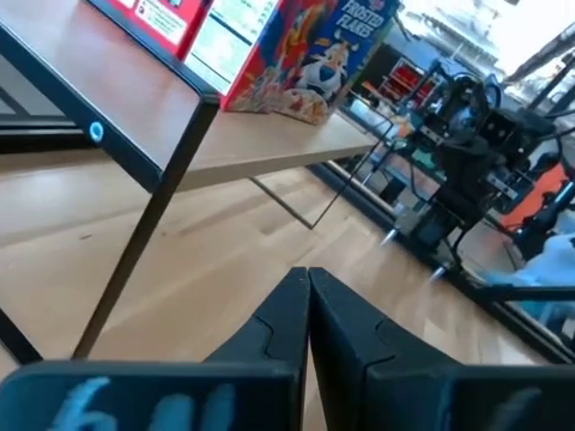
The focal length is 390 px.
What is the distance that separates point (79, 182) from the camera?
34.6cm

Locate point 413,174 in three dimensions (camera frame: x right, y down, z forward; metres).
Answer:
(0.586, -0.192, 1.820)

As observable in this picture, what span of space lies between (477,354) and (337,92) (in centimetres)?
41.9

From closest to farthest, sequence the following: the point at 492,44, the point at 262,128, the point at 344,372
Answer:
1. the point at 344,372
2. the point at 262,128
3. the point at 492,44

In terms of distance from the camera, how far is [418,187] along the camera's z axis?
71.26 inches

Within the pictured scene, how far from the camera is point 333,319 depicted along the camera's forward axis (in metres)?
0.08

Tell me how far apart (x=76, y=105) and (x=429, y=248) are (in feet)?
2.24

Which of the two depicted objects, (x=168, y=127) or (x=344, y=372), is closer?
(x=344, y=372)

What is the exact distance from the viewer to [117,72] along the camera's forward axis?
19.3 centimetres

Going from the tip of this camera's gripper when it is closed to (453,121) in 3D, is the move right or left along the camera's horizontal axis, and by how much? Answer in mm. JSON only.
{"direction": "right", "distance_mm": 238}

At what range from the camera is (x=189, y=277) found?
1.088 ft

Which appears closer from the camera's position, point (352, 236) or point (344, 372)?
point (344, 372)

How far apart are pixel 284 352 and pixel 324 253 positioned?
46.1 centimetres

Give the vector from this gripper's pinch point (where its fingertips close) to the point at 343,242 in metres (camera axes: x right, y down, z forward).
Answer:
(0.076, 0.020, 0.476)

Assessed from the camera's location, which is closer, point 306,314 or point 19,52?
point 306,314

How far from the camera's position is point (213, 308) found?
1.045 ft

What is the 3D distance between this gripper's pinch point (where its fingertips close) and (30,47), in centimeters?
15.5

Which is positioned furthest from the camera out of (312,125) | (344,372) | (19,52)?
(312,125)

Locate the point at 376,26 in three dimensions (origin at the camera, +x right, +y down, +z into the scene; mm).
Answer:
(73, -155, 322)

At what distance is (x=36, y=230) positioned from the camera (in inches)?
10.89

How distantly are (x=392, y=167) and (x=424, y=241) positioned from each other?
3.826 feet

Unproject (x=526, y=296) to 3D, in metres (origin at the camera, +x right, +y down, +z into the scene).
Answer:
(0.415, 0.141, 0.679)

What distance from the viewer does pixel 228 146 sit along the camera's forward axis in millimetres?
201

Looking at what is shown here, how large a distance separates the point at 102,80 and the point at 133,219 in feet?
0.64

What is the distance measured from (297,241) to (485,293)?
0.42 metres

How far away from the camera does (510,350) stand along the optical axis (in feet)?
2.06

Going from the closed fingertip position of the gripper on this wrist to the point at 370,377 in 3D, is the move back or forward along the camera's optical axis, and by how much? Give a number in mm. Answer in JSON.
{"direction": "back", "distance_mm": 51}
